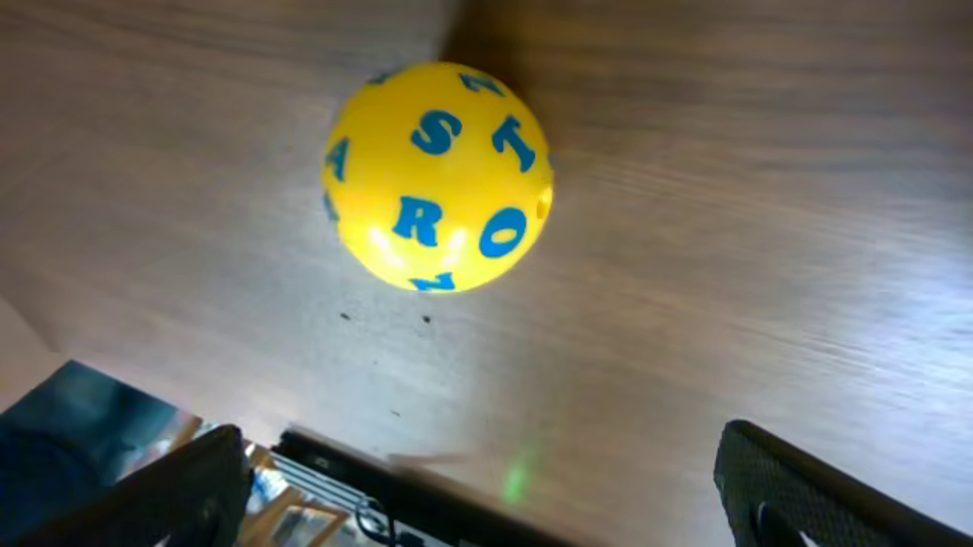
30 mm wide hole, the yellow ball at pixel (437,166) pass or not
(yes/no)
No
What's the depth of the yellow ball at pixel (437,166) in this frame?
115 mm
